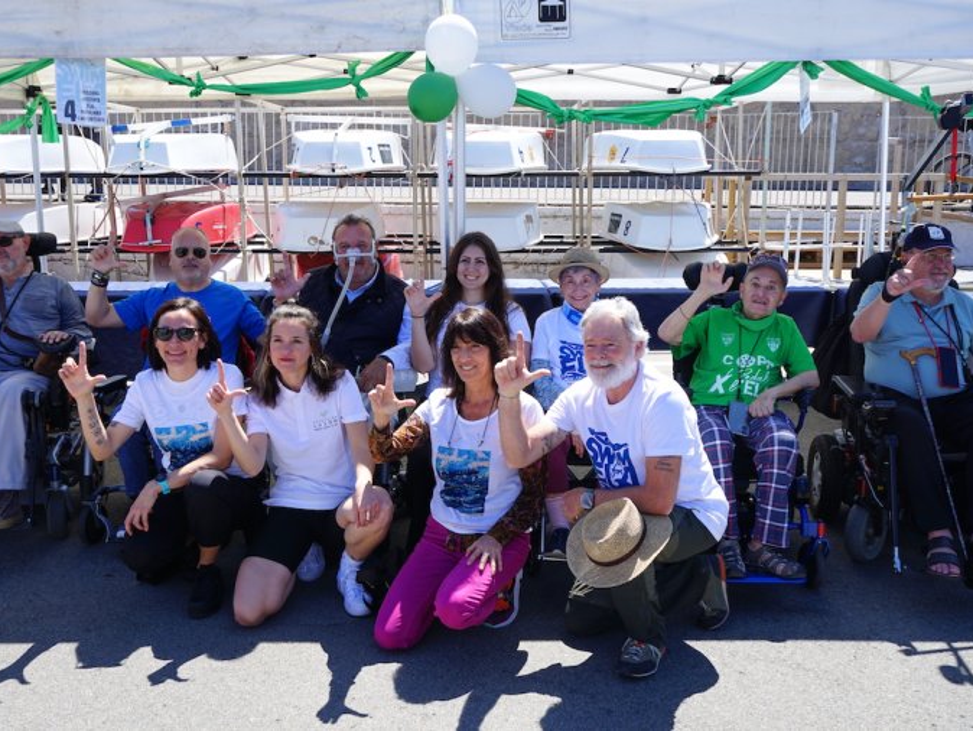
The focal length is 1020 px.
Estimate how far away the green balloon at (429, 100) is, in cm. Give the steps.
Endpoints: (432, 71), (432, 123)
Real size ≈ 22.5 cm
Size in the image = 123 − 71 = 52 px
Depth = focal length × real size / size in the image = 1020 × 22.5 / 52 = 441.3 cm
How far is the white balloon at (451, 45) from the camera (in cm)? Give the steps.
Endpoints: (451, 13), (451, 77)
Real size ≈ 26.9 cm
Size in the image = 77 − 13 = 64 px
Depth = focal length × real size / size in the image = 1020 × 26.9 / 64 = 428.7 cm
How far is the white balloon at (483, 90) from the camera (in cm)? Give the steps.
Endpoints: (457, 90), (517, 90)
Real size ≈ 26.0 cm
Size in the image = 517 − 457 = 60 px
Depth = focal length × real size / size in the image = 1020 × 26.0 / 60 = 442.0 cm
